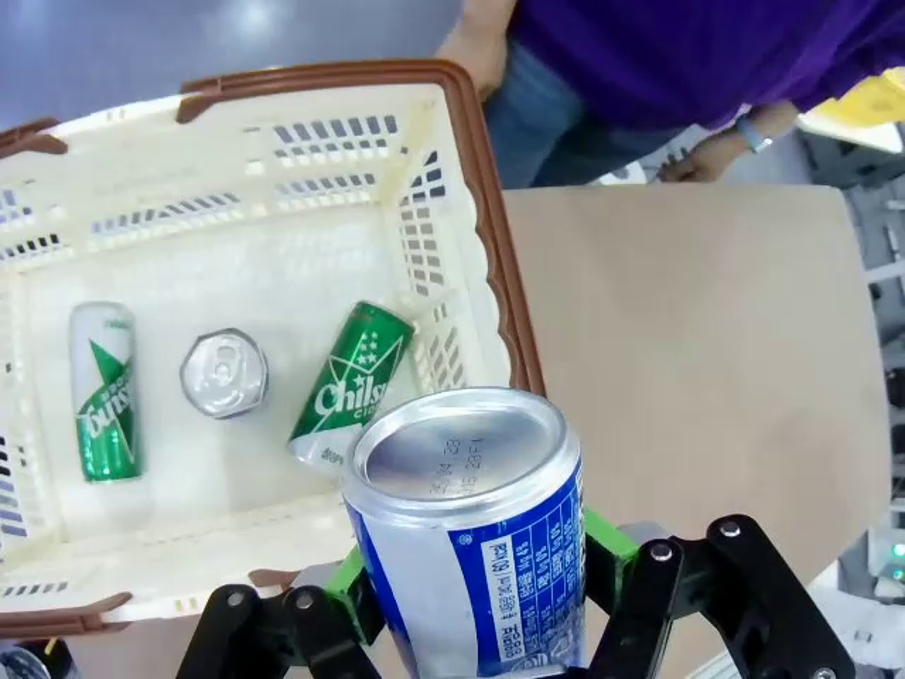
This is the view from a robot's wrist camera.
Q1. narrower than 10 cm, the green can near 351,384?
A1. yep

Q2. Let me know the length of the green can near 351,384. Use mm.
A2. Looks like 127 mm.

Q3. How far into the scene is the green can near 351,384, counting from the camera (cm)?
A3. The depth is 37.1 cm.

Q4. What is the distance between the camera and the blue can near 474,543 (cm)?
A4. Depth: 8.6 cm.

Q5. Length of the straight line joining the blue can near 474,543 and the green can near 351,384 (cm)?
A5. Estimated: 29.6 cm.

